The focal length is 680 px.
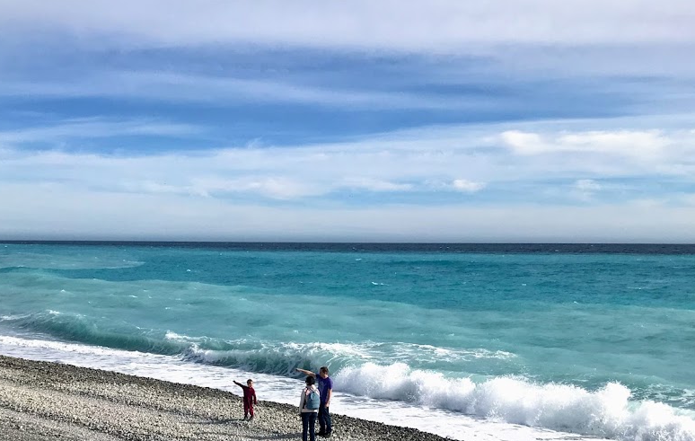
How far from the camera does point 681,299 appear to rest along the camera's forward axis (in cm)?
4212

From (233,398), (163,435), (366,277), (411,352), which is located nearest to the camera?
(163,435)

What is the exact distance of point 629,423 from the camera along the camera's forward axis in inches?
604

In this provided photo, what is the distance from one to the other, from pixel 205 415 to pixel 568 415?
8487 millimetres

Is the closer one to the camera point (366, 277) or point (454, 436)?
point (454, 436)

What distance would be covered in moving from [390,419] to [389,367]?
166 inches

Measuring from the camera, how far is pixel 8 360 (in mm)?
22088

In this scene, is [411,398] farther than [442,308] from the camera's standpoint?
No

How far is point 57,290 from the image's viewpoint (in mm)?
46081

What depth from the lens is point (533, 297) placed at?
139 feet

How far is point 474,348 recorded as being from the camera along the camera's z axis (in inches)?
970

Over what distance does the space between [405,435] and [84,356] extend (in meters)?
14.5

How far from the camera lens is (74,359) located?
925 inches

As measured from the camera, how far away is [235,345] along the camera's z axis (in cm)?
2525

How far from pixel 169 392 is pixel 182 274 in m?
51.4

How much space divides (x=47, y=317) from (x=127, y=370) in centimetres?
1331

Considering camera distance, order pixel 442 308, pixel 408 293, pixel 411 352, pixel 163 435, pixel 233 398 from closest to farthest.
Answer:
pixel 163 435 < pixel 233 398 < pixel 411 352 < pixel 442 308 < pixel 408 293

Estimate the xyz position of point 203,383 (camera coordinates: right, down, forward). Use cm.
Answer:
(-417, 472, 1992)

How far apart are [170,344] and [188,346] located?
2.81 ft

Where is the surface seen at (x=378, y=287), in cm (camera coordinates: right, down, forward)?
(230, 498, 5039)

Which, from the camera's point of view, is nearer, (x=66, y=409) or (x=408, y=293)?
(x=66, y=409)

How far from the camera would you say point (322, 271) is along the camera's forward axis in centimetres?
7156

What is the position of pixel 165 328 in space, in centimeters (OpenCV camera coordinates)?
(-788, 469, 2991)
